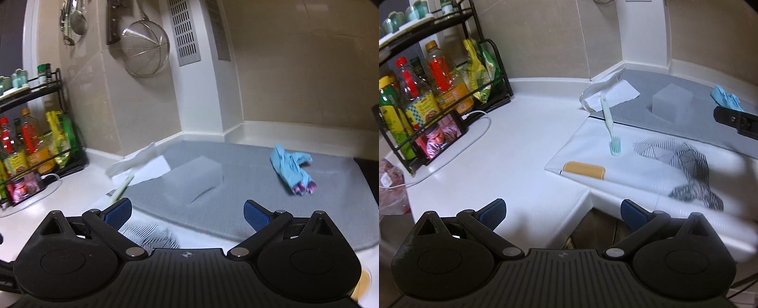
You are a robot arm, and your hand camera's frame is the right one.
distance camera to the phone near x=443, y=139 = 400 mm
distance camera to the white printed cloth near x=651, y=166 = 235 mm
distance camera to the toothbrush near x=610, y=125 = 310 mm
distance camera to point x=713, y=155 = 221 mm
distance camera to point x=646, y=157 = 249 mm
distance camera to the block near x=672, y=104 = 297 mm
